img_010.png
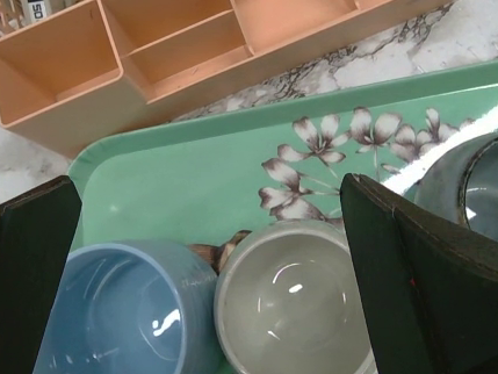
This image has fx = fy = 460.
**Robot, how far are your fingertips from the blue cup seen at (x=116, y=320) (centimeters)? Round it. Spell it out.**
twenty-one centimetres

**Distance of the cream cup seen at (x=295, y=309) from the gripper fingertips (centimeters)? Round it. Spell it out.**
eighteen centimetres

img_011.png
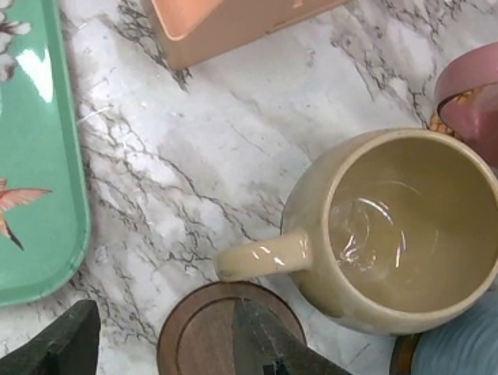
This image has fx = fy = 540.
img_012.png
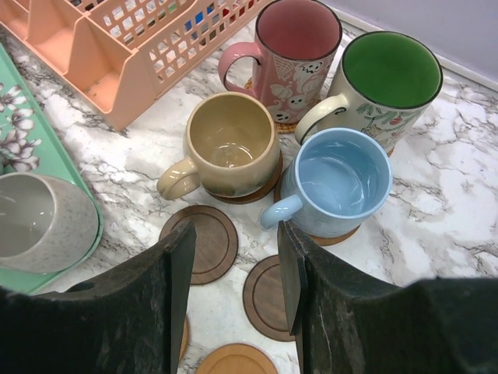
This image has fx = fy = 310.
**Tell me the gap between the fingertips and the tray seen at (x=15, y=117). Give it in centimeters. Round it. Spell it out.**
forty centimetres

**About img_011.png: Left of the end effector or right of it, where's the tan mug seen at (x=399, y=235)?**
right

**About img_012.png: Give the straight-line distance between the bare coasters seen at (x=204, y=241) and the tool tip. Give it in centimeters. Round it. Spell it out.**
twenty-one centimetres

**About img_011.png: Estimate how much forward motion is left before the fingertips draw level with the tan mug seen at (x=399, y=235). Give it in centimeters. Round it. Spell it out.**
twelve centimetres

